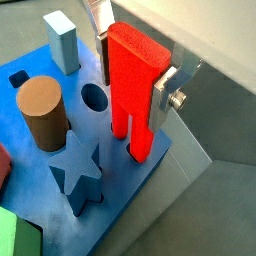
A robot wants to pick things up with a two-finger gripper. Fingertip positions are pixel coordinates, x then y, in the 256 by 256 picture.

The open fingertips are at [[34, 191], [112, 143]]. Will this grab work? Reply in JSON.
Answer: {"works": true}

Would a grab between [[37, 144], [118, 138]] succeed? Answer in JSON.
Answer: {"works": false, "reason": "slips"}

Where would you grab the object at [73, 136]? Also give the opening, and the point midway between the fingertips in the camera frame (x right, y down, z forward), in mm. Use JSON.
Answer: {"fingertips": [[44, 194], [111, 162]], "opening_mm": 65, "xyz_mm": [-43, 36, 151]}

